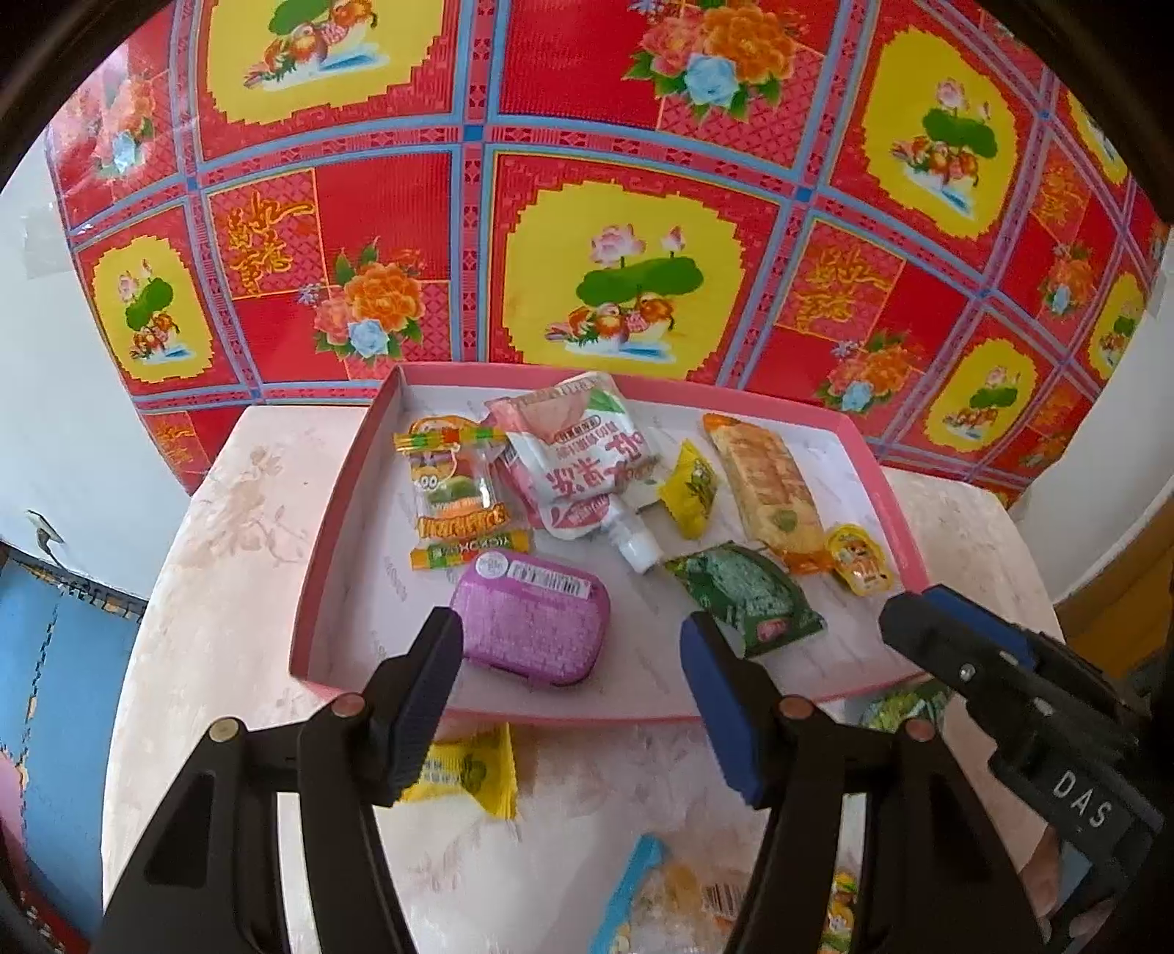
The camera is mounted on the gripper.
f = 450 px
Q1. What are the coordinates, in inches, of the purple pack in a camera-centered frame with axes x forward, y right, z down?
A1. (6.2, -0.5, 1.6)

